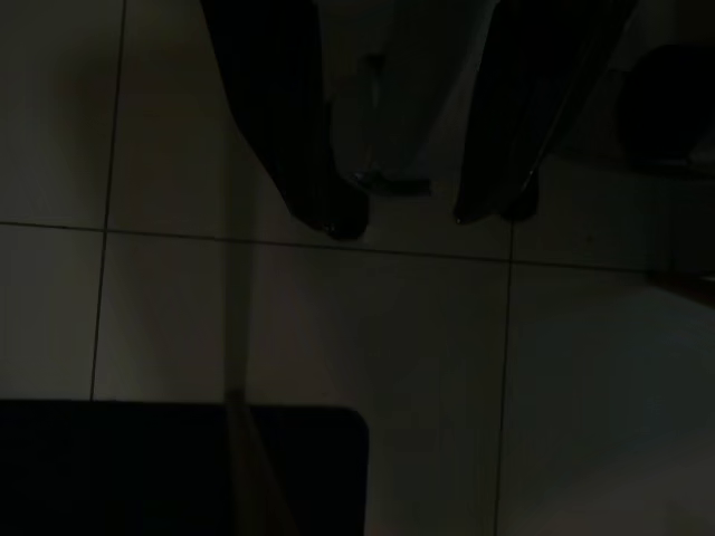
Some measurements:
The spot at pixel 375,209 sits 65.2 cm from the camera.
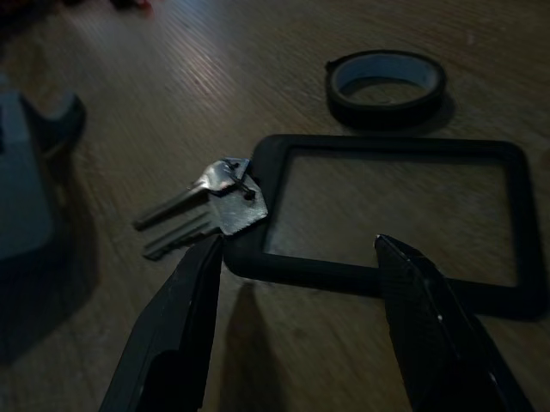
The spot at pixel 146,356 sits 6.4 cm from the camera.
